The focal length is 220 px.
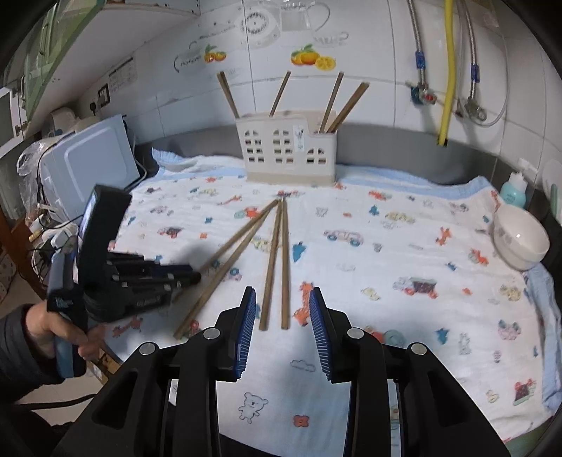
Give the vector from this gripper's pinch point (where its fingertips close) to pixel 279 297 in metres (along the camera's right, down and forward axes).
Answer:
(-0.001, 0.026, 0.096)

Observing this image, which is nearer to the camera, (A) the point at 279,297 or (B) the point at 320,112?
(A) the point at 279,297

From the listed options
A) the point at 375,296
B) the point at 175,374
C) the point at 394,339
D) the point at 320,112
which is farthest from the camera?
the point at 320,112

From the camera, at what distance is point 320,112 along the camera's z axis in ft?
1.204

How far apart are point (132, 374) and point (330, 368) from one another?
0.072 metres

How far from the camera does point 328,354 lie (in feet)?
0.244

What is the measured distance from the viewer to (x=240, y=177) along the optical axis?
485 millimetres

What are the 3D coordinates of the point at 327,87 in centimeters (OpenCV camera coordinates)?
(10.6, -33.7, 38.5)

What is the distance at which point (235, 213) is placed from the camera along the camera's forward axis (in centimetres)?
36.3

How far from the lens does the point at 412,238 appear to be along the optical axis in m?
0.274

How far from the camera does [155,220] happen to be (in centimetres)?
37.7

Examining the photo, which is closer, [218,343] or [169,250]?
[218,343]

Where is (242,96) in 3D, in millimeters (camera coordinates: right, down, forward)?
(-93, -353, 448)

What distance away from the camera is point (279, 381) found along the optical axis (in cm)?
15.5

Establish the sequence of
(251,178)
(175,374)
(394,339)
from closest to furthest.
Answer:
(175,374) < (394,339) < (251,178)

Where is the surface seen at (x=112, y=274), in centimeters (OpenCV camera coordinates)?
(-15.9, 3.3, 15.8)

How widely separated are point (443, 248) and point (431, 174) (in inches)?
10.37

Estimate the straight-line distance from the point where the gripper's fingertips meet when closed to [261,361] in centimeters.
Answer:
8.6

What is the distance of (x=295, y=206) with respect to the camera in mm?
362

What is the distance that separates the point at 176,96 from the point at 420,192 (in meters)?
0.680

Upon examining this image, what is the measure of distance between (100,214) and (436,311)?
1.057 ft

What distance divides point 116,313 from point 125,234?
0.964 feet

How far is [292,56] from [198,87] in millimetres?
266

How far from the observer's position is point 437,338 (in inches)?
6.20

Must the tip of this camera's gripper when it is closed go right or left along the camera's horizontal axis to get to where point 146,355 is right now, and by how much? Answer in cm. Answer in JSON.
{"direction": "left", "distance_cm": 5.1}

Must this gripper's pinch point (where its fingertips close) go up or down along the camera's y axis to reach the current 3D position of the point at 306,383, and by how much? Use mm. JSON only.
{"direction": "down", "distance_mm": 85}

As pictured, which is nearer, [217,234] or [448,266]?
[448,266]
